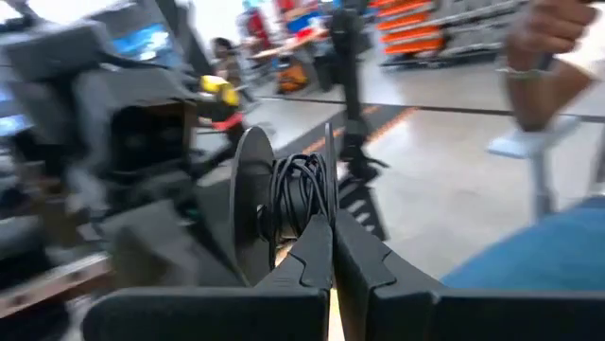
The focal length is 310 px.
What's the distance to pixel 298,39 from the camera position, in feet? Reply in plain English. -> The range from the camera to pixel 298,39 is 15.8 ft.
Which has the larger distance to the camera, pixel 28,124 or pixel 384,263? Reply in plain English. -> Of pixel 28,124 and pixel 384,263, the camera is farther from pixel 28,124.
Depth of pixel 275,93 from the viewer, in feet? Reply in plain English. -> Pixel 275,93 lies at roughly 18.3 ft from the camera.
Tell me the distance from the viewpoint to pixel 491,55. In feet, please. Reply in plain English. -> Pixel 491,55 is at a depth of 9.7 ft.
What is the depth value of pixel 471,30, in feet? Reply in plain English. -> The picture puts pixel 471,30 at a depth of 10.0 ft.
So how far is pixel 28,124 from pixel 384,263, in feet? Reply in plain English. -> A string stretched from pixel 28,124 to pixel 384,263 would measure 0.7 ft.
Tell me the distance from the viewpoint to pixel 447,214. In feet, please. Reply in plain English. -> The depth of pixel 447,214 is 5.3 ft.
